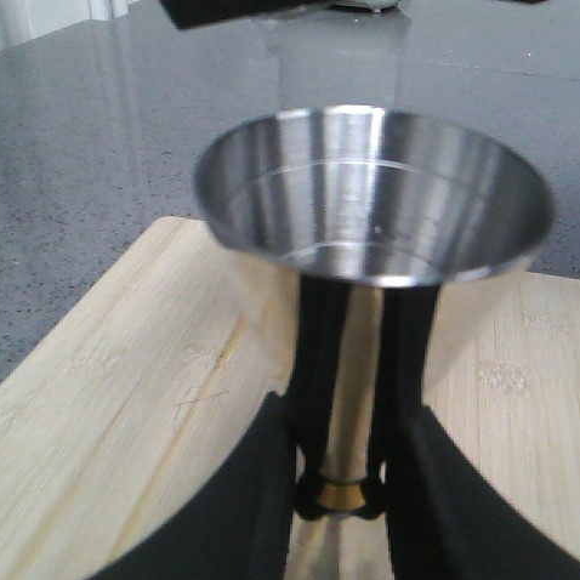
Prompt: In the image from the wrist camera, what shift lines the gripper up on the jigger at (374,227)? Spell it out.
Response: right one centimetre; up four centimetres

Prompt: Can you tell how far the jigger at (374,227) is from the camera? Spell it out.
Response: eleven centimetres

